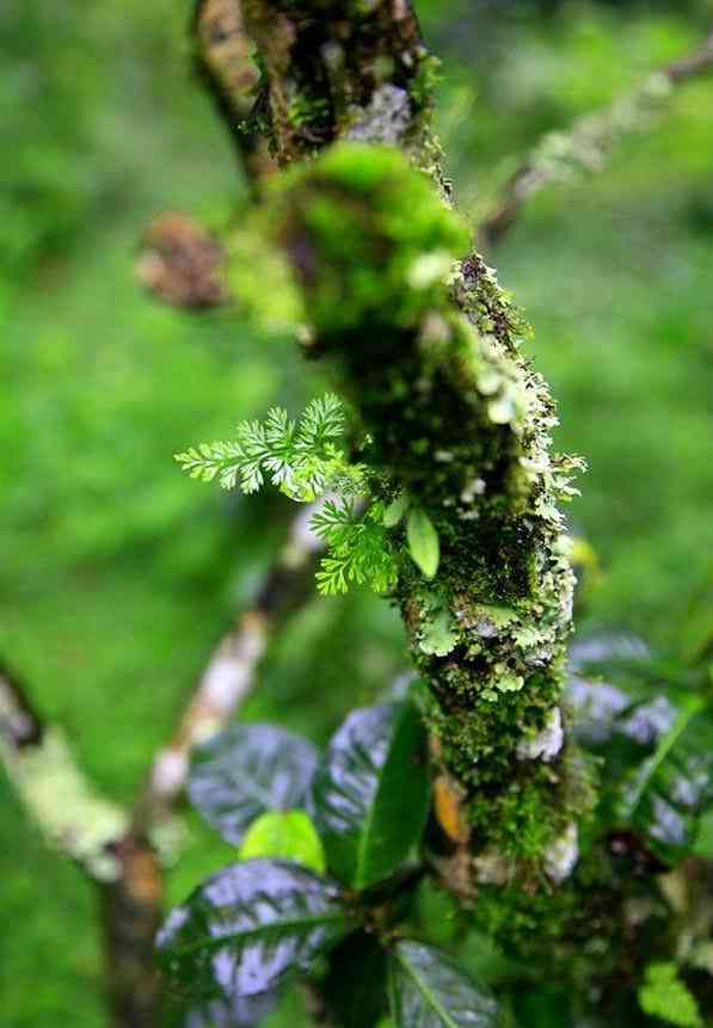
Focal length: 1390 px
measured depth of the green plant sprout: 15.9 in
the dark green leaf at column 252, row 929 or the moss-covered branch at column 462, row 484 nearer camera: The moss-covered branch
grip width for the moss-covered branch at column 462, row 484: 2.0 in
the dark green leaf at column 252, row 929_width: 1.8 in
